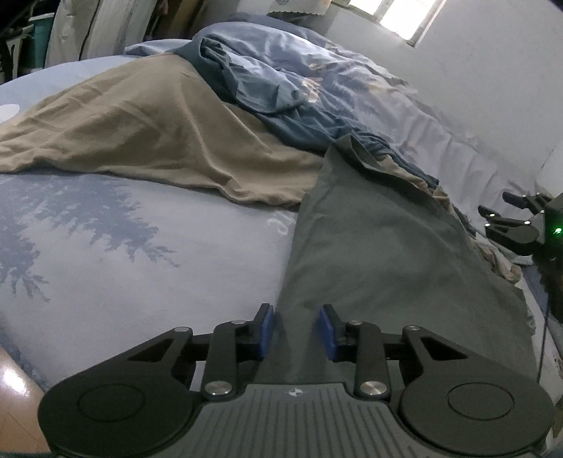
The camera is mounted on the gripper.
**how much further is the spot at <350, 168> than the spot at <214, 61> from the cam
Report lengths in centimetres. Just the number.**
8.2

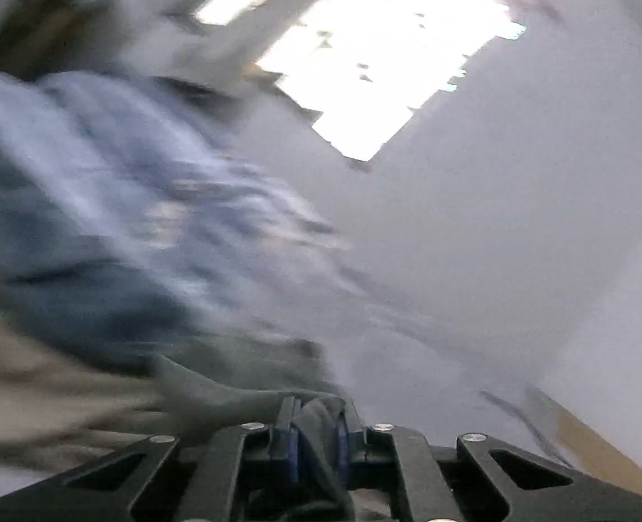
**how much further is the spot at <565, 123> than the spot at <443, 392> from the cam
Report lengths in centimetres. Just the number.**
52.7

